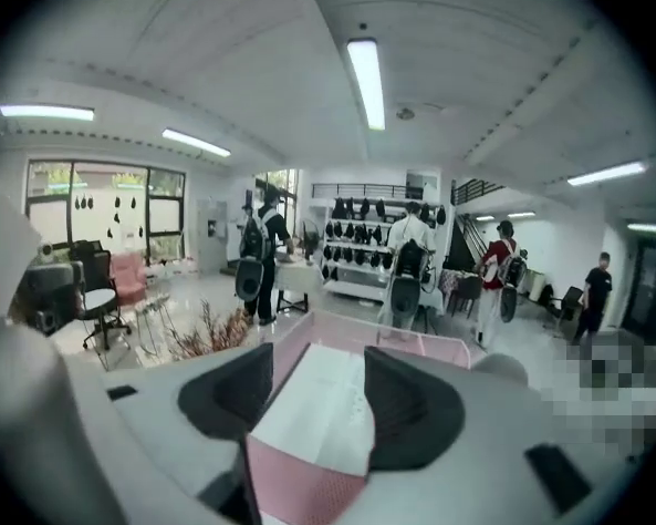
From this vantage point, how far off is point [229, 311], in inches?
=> ~89.4 in.
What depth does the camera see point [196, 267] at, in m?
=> ~3.336 m.
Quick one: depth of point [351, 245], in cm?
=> ~283.5 cm.
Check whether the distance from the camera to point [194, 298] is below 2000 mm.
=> No.
